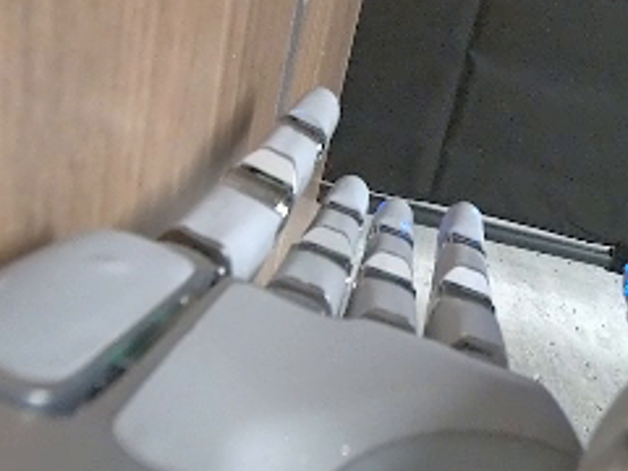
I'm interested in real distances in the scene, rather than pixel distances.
As the crow flies, point 291,158 to point 493,453 is 0.080m.
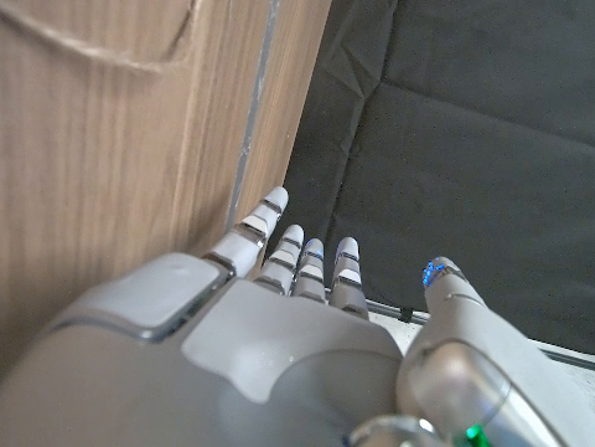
As the crow flies, point 498,224 to point 217,73 is 0.545m.
